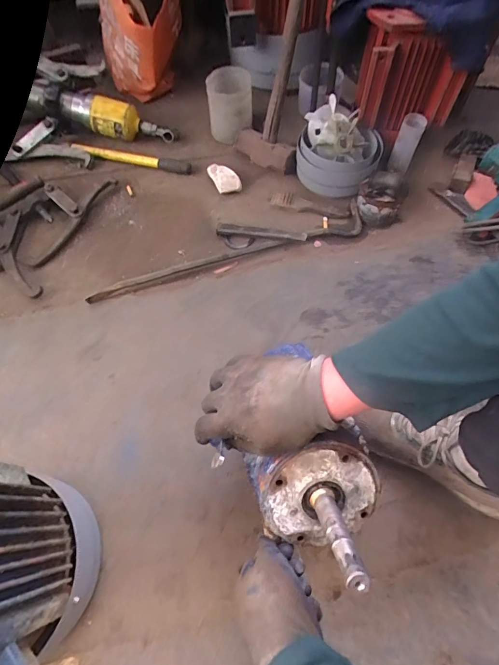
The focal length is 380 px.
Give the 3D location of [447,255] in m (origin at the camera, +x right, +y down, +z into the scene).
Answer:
(0.433, -0.168, 0.826)

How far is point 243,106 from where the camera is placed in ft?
3.14

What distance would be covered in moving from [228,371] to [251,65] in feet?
3.18

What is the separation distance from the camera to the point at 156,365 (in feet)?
2.41

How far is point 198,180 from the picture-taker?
0.94m

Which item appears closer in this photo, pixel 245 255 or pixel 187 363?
pixel 187 363

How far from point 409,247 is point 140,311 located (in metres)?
0.61

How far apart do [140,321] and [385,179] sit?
2.081 feet

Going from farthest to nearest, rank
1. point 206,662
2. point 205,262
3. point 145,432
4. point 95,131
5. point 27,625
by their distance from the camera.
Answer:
1. point 95,131
2. point 205,262
3. point 145,432
4. point 206,662
5. point 27,625

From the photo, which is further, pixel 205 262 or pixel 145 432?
pixel 205 262

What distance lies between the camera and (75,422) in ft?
2.27

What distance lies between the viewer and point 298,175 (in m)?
0.91

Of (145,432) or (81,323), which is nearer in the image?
(145,432)

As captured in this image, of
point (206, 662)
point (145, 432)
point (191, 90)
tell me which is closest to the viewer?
point (206, 662)

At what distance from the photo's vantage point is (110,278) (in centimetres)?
85.5

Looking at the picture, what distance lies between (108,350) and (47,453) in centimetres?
21.3

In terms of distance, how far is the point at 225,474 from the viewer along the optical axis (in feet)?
2.06

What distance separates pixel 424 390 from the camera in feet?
1.16

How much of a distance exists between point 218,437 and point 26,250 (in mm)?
738

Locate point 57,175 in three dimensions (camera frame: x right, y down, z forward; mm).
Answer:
(-506, -413, 996)

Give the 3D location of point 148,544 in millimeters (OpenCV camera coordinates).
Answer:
(-160, 338, 602)

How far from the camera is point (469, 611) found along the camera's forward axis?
543 millimetres

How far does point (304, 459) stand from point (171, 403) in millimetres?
348
